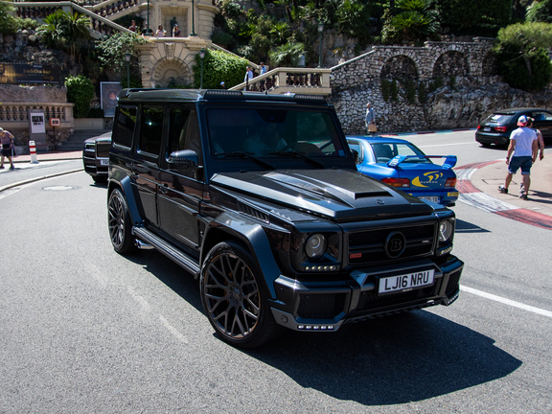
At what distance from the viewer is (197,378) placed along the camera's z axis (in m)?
3.59

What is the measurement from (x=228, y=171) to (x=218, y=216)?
0.57 metres

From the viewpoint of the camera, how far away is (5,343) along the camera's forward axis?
4.07 metres

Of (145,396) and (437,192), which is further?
(437,192)

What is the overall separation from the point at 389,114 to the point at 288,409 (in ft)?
101

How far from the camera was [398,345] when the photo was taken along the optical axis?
13.7ft

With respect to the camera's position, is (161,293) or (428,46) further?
(428,46)

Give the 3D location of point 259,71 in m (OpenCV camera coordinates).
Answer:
(-1.14, -9.19, 32.80)

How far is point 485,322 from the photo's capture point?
4.74 meters

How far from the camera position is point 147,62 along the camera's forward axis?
1264 inches

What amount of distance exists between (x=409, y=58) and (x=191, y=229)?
102 ft

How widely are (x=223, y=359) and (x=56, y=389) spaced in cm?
124

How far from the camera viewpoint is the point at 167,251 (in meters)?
5.13

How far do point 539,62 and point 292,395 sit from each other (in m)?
36.3

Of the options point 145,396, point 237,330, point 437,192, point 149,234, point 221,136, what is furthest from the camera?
point 437,192

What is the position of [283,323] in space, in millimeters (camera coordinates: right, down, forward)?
(52, 852, 3543)

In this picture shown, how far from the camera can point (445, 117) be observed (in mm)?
32166

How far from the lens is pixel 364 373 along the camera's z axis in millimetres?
3702

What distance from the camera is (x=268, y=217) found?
377 cm

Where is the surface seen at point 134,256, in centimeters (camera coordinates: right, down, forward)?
(-196, 69, 669)

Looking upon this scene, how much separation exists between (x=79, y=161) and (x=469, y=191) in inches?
643

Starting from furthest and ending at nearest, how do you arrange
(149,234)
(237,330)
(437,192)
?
(437,192) → (149,234) → (237,330)

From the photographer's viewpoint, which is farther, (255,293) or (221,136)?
(221,136)
